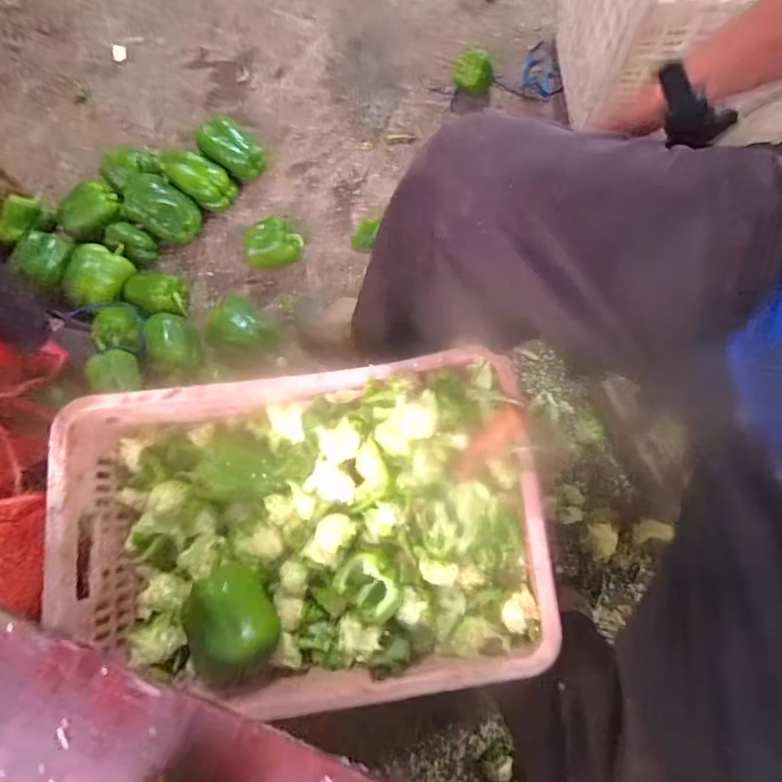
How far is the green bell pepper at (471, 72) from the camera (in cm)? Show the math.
Opposite edges: (473, 48), (473, 95)
Actual size: about 9.6 cm
Apparent size = 95 - 48 = 47 px
Focal length: about 460 px
Distance from the camera = focal length * actual size / apparent size = 460 * 9.6 / 47 = 94.0 cm
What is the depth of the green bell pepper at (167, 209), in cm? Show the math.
Opposite edges: (127, 181), (197, 236)
Actual size: about 16.3 cm
Apparent size = sqrt((197 - 127)^2 + (236 - 181)^2) = 89 px
Distance from the camera = focal length * actual size / apparent size = 460 * 16.3 / 89 = 84.2 cm
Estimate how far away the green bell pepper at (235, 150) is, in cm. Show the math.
Opposite edges: (202, 124), (263, 172)
Actual size: about 14.8 cm
Apparent size = sqrt((263 - 202)^2 + (172 - 124)^2) = 78 px
Distance from the camera = focal length * actual size / apparent size = 460 * 14.8 / 78 = 87.3 cm
